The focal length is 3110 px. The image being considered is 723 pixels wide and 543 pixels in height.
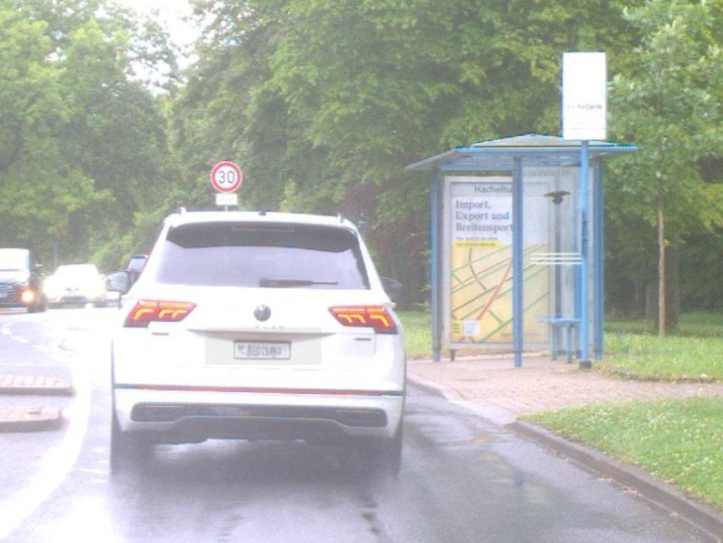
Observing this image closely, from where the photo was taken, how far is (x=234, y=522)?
1811 centimetres

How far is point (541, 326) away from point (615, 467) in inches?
521

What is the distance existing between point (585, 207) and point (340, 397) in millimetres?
18731

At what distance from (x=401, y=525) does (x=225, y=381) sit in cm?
131

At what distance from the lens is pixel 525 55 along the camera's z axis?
48.1 meters

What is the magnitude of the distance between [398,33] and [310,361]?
99.6ft

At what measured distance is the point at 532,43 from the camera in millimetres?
48043

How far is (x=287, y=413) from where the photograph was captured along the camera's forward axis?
17.9 meters

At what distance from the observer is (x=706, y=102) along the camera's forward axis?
41710mm

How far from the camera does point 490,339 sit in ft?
119

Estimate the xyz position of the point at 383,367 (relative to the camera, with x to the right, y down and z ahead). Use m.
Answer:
(0.13, 0.56, 18.15)

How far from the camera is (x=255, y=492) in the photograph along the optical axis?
1805 centimetres

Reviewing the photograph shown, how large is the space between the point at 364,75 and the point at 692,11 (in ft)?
24.8

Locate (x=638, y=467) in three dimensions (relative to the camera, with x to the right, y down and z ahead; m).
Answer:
(1.75, 1.23, 19.71)

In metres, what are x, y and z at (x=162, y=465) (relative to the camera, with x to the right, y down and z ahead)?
(-1.18, 1.14, 18.40)

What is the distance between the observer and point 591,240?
36.4 m

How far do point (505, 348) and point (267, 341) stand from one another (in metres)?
18.4

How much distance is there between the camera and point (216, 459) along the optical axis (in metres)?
18.1
